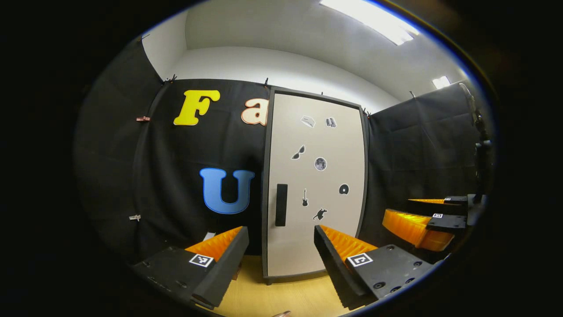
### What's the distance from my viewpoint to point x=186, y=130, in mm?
Estimated at 725 millimetres.

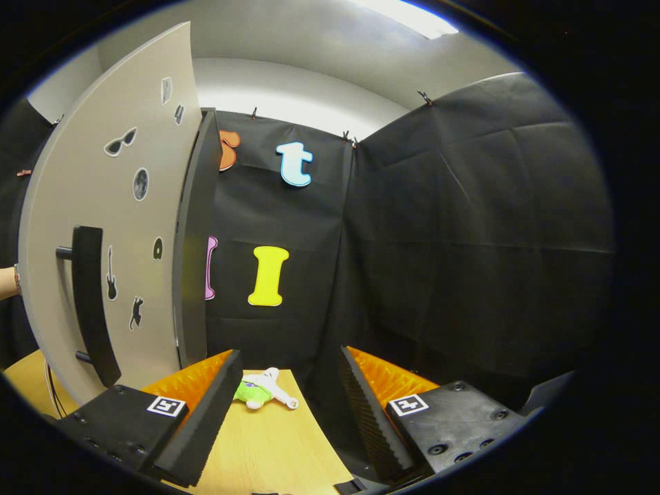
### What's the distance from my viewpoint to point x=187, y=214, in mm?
Estimated at 351 millimetres.

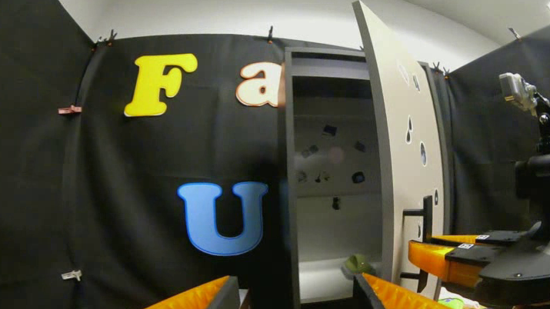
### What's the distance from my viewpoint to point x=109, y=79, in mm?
Estimated at 840 millimetres.

